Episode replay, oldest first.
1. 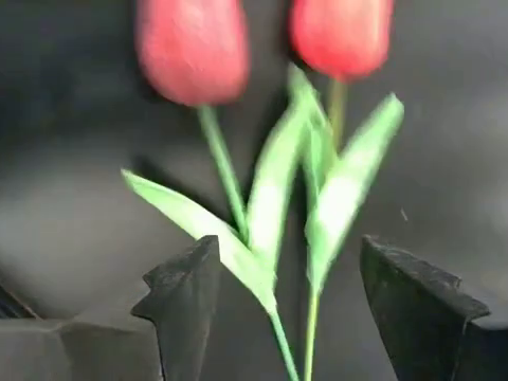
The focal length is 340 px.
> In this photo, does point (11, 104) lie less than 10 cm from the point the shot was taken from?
Nope.
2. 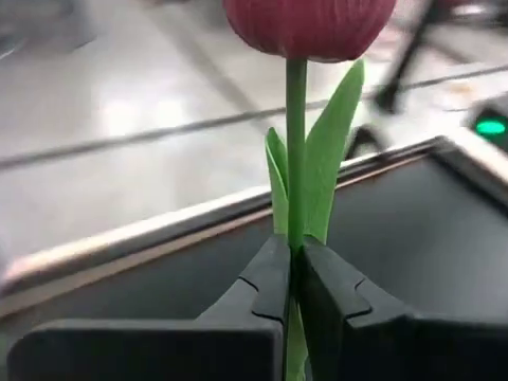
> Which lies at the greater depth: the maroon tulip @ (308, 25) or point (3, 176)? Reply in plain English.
Point (3, 176).
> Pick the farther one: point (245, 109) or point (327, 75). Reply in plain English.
I think point (327, 75).
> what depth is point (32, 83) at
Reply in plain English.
The camera is 228.5 cm from point (32, 83).
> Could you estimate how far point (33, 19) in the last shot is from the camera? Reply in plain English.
Looks like 266.1 cm.
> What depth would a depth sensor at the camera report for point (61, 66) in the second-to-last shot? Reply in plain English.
Around 13.4 cm.
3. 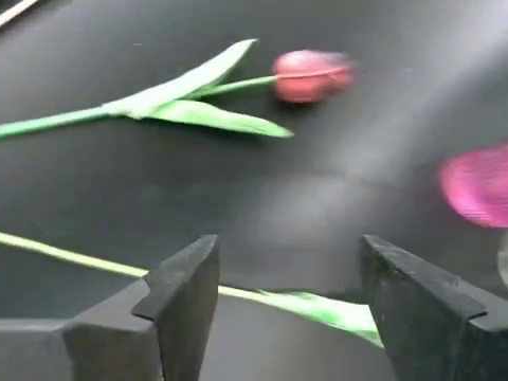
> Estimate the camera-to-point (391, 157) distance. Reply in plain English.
About 25.2 cm from the camera.
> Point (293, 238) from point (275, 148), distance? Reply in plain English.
About 6.5 cm.
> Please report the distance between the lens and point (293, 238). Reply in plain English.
23.9 cm, roughly.
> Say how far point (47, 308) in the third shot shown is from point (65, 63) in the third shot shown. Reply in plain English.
Somewhere around 16.4 cm.
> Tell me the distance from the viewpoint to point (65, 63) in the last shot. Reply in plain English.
23.7 cm from the camera.
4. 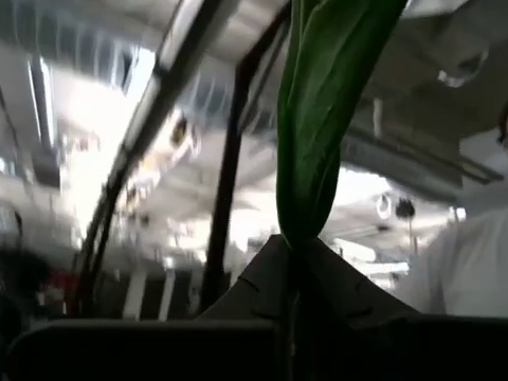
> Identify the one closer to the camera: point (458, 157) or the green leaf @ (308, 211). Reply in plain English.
Closer: the green leaf @ (308, 211)
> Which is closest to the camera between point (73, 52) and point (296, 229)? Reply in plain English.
Point (296, 229) is nearer.
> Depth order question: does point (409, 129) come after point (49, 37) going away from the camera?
Yep.
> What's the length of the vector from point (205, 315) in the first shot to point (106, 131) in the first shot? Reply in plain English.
That's roughly 9.7 cm.
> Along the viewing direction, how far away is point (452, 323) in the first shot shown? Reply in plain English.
Looks like 6.2 cm.
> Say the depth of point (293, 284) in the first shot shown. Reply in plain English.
About 20.9 cm.
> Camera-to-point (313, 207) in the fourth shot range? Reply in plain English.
9.7 cm from the camera.
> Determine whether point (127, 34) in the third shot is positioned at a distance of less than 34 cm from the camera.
Yep.
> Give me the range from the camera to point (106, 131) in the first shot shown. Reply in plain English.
Its depth is about 14.8 cm.
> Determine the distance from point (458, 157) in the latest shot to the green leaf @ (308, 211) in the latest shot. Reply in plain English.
About 377.0 cm apart.
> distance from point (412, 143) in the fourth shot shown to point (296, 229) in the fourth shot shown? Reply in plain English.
The distance is about 344.7 cm.
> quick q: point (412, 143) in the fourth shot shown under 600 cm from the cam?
Yep.
